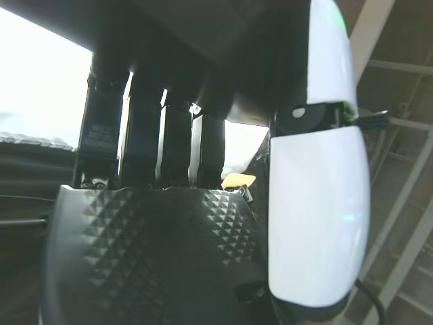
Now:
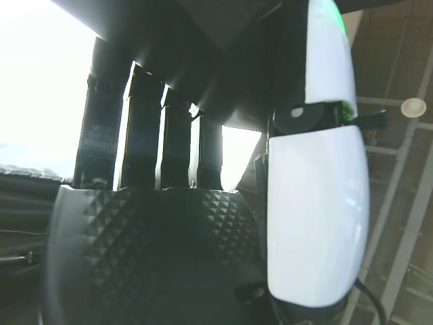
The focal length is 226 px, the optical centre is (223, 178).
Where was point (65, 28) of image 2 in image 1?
out of view
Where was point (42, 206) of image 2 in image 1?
[54, 173]
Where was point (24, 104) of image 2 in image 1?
[27, 69]
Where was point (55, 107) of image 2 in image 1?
[60, 73]
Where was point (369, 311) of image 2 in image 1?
[376, 286]
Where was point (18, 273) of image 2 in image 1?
[39, 235]
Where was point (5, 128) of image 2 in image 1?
[10, 95]
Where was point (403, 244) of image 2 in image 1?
[421, 224]
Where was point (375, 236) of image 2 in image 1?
[393, 214]
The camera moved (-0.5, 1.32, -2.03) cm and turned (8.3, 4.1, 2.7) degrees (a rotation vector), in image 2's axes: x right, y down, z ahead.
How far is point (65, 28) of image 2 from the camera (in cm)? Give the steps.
Same point in image 1: out of view, so can't triangulate
Depth ≈ 26.4 cm
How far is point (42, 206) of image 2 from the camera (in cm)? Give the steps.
Same point in image 1: (54, 173)
Lens distortion: too large to triangulate
Depth ≈ 36.4 cm
